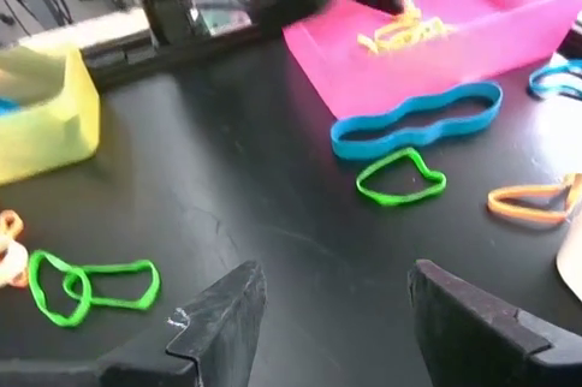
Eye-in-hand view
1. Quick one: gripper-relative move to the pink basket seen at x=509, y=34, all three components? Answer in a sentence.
It's 16.5 cm to the right, 8.3 cm up and 27.3 cm forward.
